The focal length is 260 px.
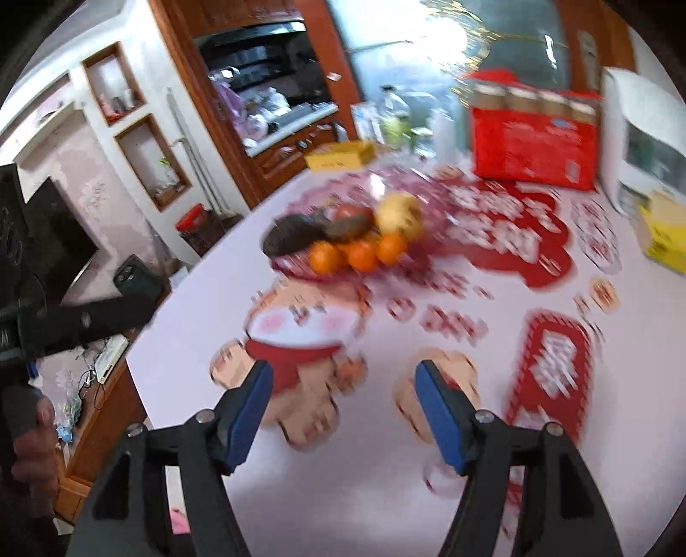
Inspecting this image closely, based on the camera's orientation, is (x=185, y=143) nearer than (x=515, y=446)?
No

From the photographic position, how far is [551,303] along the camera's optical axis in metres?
0.243

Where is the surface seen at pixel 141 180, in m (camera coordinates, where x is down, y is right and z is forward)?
(-0.713, -1.256, 1.144)

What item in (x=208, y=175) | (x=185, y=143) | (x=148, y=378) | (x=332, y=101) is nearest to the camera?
(x=148, y=378)

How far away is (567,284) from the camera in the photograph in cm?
24.7

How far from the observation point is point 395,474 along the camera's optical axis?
0.629 ft

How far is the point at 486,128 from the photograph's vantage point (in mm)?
362

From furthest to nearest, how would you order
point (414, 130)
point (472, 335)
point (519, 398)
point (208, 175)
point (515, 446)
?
point (208, 175) > point (414, 130) > point (472, 335) > point (519, 398) > point (515, 446)

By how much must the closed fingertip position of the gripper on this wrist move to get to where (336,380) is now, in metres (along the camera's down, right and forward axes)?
(0.056, -0.009, 0.143)

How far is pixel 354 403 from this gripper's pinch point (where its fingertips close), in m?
0.142

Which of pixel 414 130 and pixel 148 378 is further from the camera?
pixel 414 130

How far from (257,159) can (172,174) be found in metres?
0.622

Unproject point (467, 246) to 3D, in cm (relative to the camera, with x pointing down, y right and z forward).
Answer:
(-6.9, 17.7, 34.1)

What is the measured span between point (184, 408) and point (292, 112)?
5.850 feet

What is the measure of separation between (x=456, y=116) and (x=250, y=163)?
1.075m

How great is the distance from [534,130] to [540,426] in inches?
18.69

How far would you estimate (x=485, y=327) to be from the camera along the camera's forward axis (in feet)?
0.845

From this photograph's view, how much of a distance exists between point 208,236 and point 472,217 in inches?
54.67

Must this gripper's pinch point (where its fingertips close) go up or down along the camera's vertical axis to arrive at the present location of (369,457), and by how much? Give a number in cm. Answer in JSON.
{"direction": "down", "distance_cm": 11.4}

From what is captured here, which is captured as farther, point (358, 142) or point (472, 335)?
point (358, 142)

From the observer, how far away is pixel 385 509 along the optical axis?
171 mm

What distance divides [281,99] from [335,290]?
175.5cm

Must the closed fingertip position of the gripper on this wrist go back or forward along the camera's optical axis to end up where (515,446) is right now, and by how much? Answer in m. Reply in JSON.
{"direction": "back", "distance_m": 0.066}

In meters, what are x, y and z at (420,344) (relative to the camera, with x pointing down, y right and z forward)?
(0.053, 0.083, 0.272)

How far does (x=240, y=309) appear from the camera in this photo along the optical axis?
1.297ft

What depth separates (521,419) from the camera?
7.20 inches

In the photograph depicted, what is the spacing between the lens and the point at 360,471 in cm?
20.2
